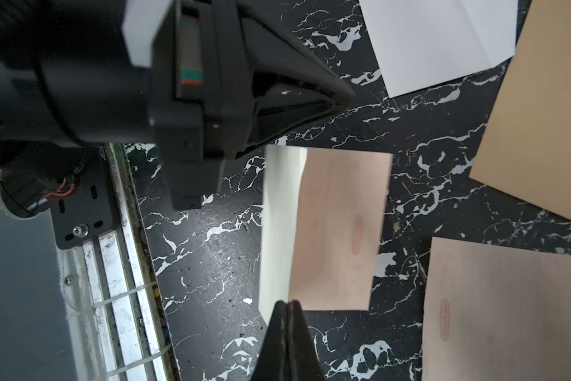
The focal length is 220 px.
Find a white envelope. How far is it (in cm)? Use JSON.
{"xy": [441, 31], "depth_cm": 24.4}
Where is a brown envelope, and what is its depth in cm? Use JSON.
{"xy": [545, 157], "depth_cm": 21.9}
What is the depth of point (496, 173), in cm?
22.1
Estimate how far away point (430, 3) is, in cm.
25.2
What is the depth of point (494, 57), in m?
0.235
